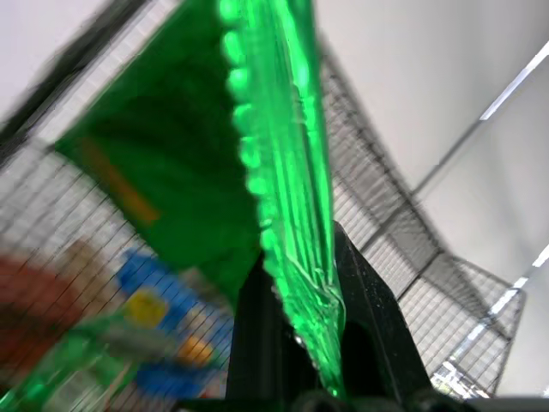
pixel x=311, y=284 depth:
6.4 cm
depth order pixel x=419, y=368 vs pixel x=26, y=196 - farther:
pixel x=26, y=196
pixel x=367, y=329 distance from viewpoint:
6.2 cm
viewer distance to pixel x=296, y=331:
6.4 cm
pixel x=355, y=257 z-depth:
7.4 cm
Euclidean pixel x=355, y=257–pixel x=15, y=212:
27.9 cm
